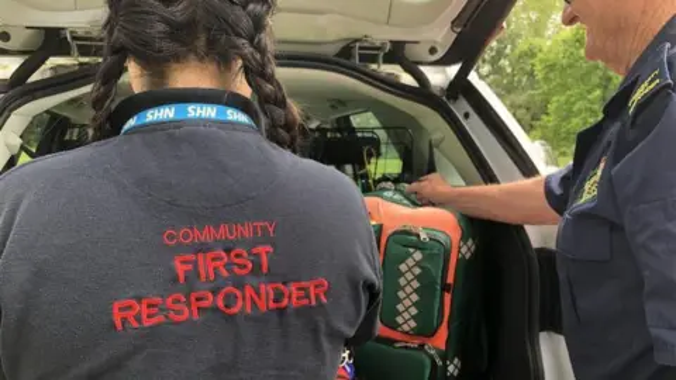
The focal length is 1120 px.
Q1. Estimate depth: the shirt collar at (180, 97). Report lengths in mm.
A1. 1215 millimeters

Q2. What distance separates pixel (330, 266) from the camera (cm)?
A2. 124.8 centimeters

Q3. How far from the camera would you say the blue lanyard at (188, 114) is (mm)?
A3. 1220 millimeters

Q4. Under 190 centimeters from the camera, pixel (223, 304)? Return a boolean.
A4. true

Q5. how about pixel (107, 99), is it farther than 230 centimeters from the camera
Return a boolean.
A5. false

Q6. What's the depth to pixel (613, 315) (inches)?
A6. 55.8 inches

